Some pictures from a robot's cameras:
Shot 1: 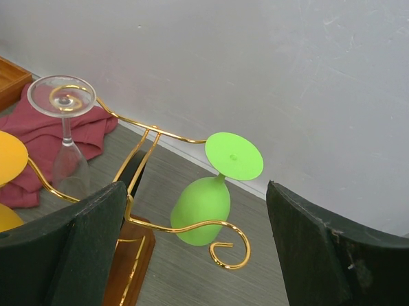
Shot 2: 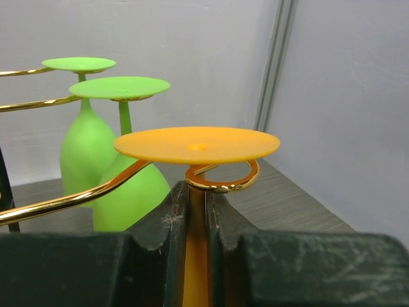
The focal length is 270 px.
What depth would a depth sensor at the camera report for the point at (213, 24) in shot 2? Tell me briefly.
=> It's 58.0 cm away.
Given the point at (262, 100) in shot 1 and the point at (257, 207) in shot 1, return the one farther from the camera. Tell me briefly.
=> The point at (257, 207) in shot 1 is farther.
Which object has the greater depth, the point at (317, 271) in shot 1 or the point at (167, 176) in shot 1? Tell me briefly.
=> The point at (167, 176) in shot 1, I'd say.
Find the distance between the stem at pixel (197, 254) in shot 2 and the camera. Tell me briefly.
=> Looks like 11.2 cm.
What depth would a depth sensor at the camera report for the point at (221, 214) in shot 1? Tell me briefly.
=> 37.1 cm from the camera.
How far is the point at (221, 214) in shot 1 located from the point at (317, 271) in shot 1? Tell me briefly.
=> I get 28.9 cm.
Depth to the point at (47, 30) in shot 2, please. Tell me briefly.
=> Maybe 45.1 cm.
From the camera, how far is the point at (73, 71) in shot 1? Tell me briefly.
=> It's roughly 61.4 cm from the lens.
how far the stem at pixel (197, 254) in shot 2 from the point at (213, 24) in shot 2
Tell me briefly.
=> Roughly 56.4 cm.
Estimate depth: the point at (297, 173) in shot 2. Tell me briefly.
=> Maybe 68.7 cm.
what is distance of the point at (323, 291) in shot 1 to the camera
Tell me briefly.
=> Approximately 8.2 cm.
